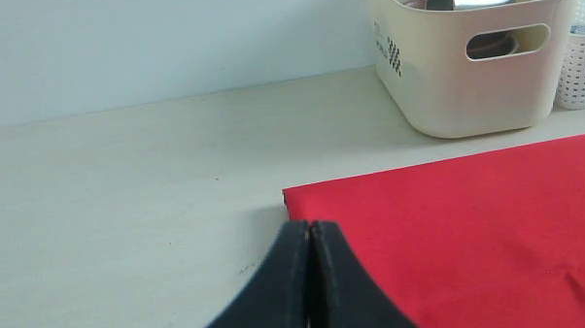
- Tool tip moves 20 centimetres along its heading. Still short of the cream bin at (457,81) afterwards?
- Yes
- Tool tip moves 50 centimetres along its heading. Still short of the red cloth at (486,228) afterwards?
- No
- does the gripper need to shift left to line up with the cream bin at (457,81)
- No
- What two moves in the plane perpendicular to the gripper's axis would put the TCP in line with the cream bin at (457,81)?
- Right: 142 millimetres, down: 49 millimetres
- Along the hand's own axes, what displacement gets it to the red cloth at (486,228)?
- Right: 138 millimetres, down: 135 millimetres, forward: 226 millimetres
